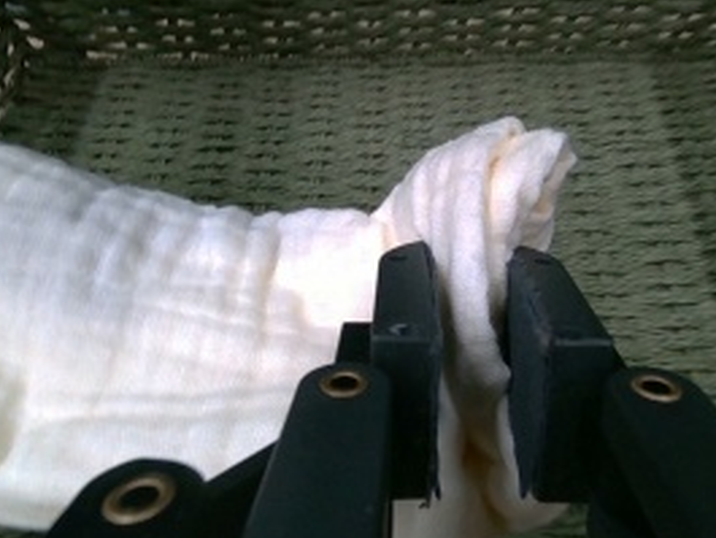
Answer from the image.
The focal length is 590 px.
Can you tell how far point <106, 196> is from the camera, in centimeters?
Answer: roughly 10.4 cm
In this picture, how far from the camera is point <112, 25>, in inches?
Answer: roughly 11.9 in
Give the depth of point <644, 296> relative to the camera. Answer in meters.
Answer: roughly 0.243 m
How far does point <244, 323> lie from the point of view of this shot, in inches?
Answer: roughly 3.8 in
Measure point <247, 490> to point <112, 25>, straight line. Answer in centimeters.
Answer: roughly 30.2 cm
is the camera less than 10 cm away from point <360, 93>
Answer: no
